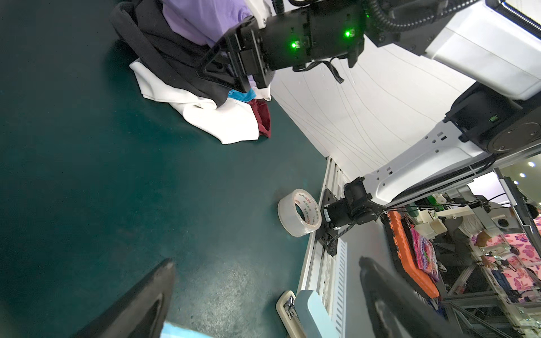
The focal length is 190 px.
How far forward must the end effector still travel before its fingertips draw even with the white cloth at column 230, row 122? In centimetres, please.
Answer:
36.6
How far do the fingertips need to slide left or right to match up with the white cloth at column 230, row 122? In centimetres, please.
Answer:
8.2 left
